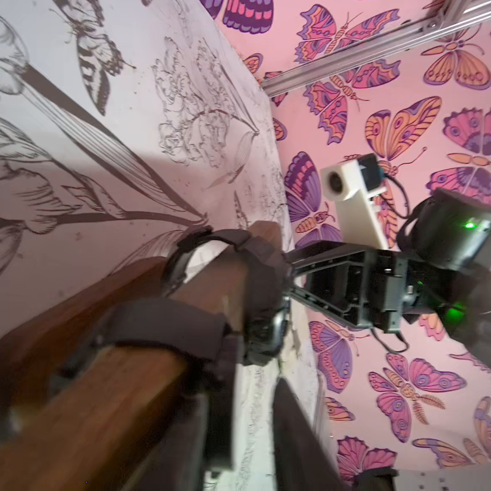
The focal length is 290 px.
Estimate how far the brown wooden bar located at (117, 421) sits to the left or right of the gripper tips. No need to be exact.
left: 27 mm
